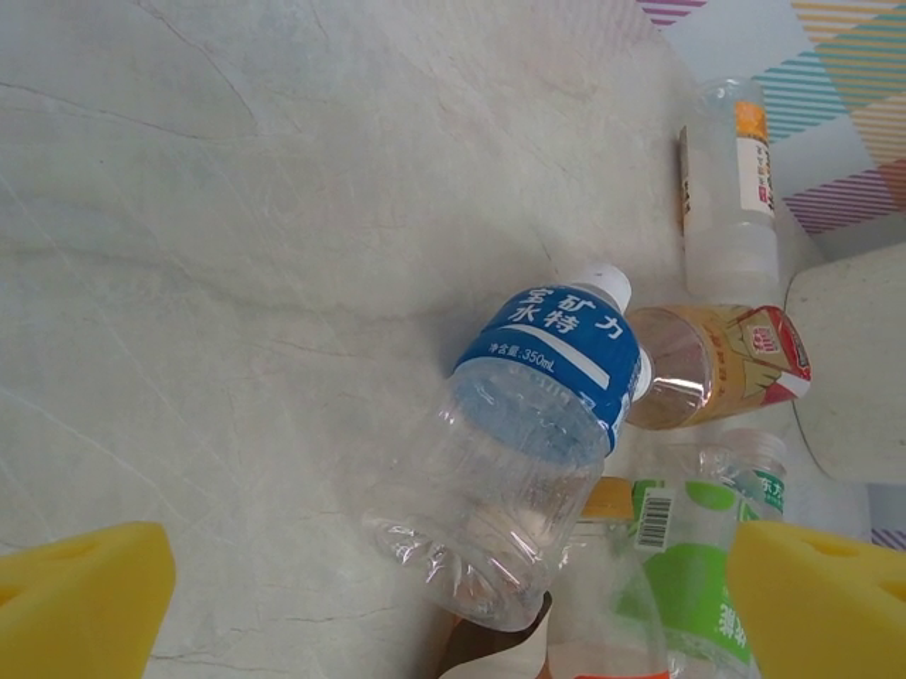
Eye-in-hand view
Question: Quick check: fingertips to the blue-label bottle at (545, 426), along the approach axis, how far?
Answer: roughly 91 mm

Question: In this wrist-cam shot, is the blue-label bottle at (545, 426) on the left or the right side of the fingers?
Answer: right

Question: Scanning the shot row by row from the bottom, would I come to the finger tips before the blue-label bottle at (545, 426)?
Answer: yes

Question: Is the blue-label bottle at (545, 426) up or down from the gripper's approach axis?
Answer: down

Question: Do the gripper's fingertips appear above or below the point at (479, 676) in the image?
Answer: above

